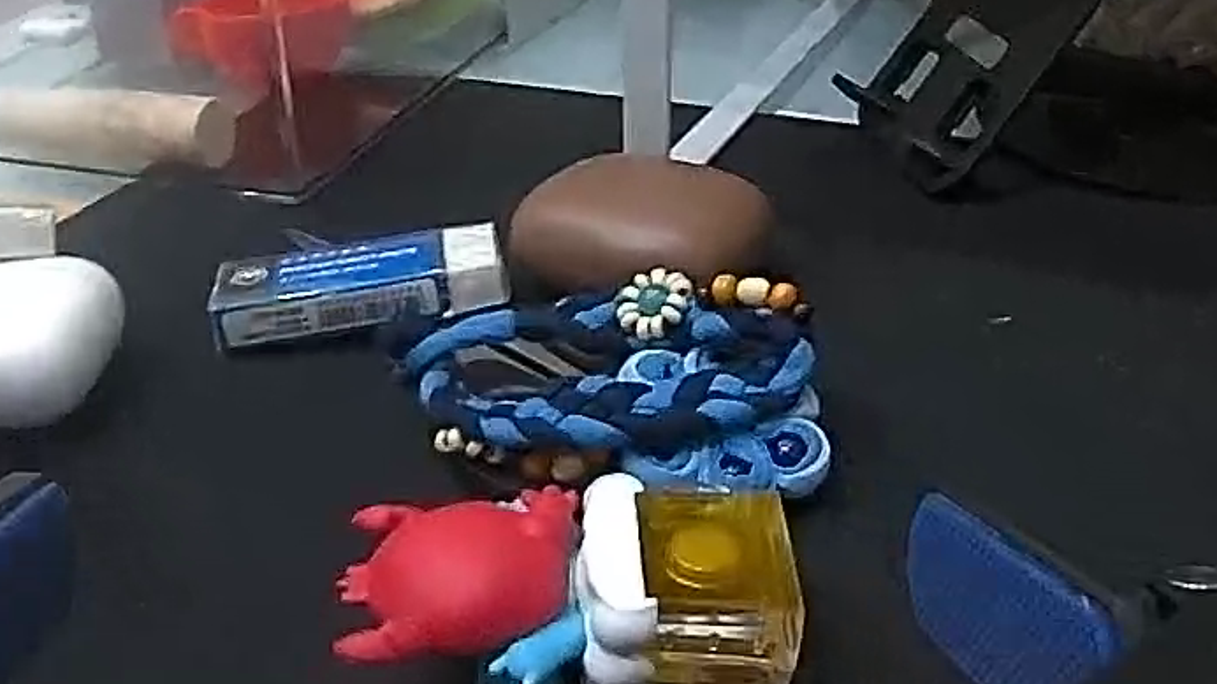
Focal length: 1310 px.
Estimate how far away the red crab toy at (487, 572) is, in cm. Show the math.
True size: about 3.1 cm
Opposite edges: (341, 581), (568, 568)
Size in the image = sqrt((568 - 341)^2 + (581 - 568)^2) = 227 px
Distance from the camera = focal length * true size / size in the image = 1310 * 3.1 / 227 = 17.9 cm
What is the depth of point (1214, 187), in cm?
29.9
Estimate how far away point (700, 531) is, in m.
0.17
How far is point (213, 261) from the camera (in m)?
0.31
